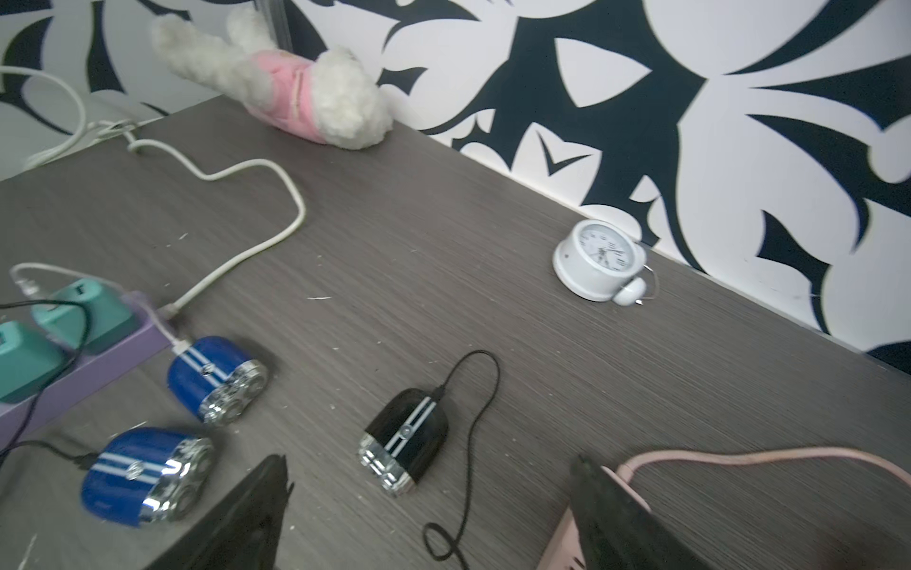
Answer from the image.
The axial distance from the jaws to the purple power strip @ column 99, row 369 is 146 mm.
The axial distance from the jaws to the teal adapter @ column 61, row 319 is 136 mm.
The left-right offset of the purple power strip @ column 99, row 369 with respect to the end effector is 288 mm to the left.
Taken left-right from the claw, the teal adapter @ column 61, row 319 is located 282 mm to the left.
